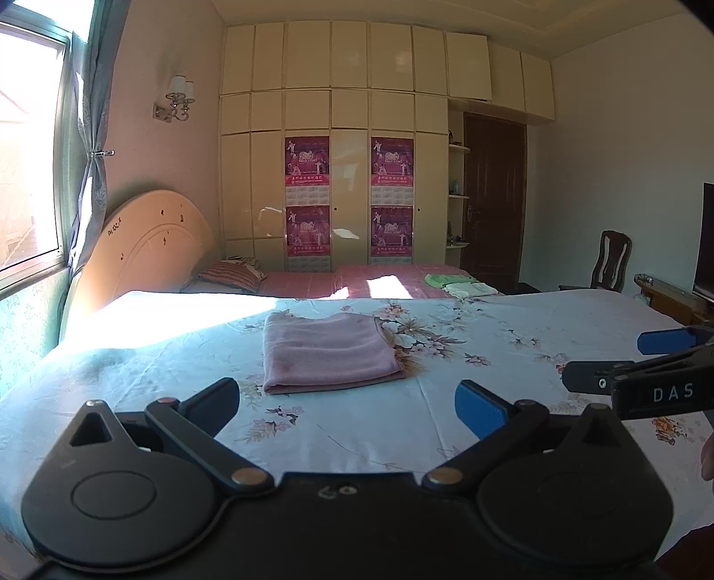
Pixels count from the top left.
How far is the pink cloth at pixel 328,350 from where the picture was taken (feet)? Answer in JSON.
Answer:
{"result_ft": 2.0}
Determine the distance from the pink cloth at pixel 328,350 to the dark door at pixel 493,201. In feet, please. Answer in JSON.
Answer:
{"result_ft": 11.4}
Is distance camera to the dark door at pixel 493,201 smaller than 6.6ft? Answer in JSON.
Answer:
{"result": false}
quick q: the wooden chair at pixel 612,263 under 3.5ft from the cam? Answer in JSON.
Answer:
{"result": false}
